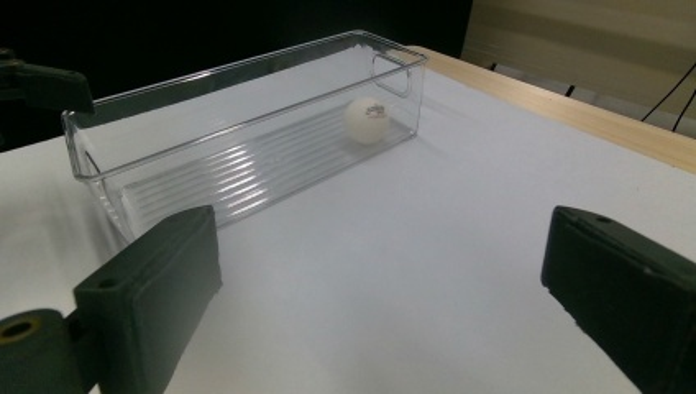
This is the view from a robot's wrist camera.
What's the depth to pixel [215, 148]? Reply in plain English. Estimated at 21.5 cm.
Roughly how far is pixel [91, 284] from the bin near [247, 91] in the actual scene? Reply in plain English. About 28.5 cm, straight-line.
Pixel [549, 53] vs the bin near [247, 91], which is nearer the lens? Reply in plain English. The bin near [247, 91] is the nearer one.
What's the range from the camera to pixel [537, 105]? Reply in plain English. Around 40.9 cm.
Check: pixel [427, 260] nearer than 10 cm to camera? no
